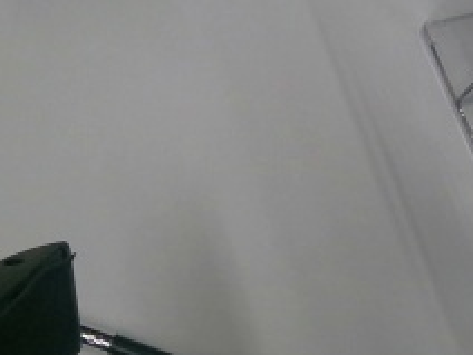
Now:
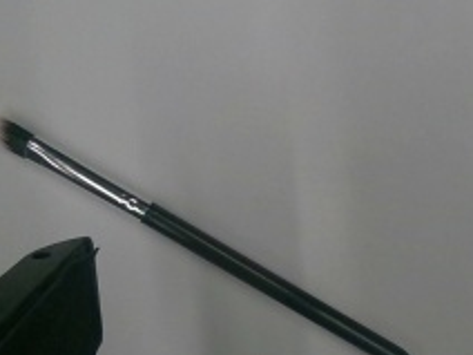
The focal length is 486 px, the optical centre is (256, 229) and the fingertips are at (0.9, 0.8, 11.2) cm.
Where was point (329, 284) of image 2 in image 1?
out of view
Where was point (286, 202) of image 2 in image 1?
[235, 310]
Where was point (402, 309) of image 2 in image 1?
out of view
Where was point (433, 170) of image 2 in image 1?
[354, 259]
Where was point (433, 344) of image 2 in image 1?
out of view
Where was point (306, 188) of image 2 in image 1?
[250, 295]
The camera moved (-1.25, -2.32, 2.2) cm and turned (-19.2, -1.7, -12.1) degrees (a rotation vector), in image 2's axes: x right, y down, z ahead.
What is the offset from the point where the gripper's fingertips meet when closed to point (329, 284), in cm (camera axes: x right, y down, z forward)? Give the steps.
Same point in image 1: out of view, so can't triangulate
Depth ≈ 16.5 cm
Right of the camera = (x - centre x) · depth / focal length = (329 - 256) · 16.5 / 486 = 2.5 cm
Down from the camera = (y - centre y) · depth / focal length = (284 - 229) · 16.5 / 486 = 1.9 cm
From the fingertips = (right, down, depth) - fingertips = (2.5, 1.9, 16.5) - (0.9, 0.8, 11.2) = (1.6, 1.1, 5.3) cm
Is that point where the fingertips would close? no
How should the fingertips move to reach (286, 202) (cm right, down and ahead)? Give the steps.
Same point in image 1: (235, 310)
Lens distortion: small
Without the rotation = (235, 310) rotated by (19.2, 1.7, 12.1) degrees = (250, 142)
Parallax in y = 142 - 202 = -60 px
Pixels from centre = 142 - 229 = -87 px
Depth = (focal length · move down - pixels from centre · move ahead) / parallax = (486 · (-2.32) - (-87) · 2.2) / (-60) = (-1127.52 - (-191.4)) / (-60) = -936.12 / (-60) = 15.6 cm
Right of the camera = (x - centre x) · depth / focal length = (286 - 256) · 15.6 / 486 = 1.0 cm
Down from the camera = (y - centre y) · depth / focal length = (202 - 229) · 15.6 / 486 = -0.9 cm
From the fingertips = (right, down, depth) - fingertips = (1.0, -0.9, 15.6) - (0.9, 0.8, 11.2) = (0.1, -1.7, 4.4) cm
Is that point where the fingertips would close? no
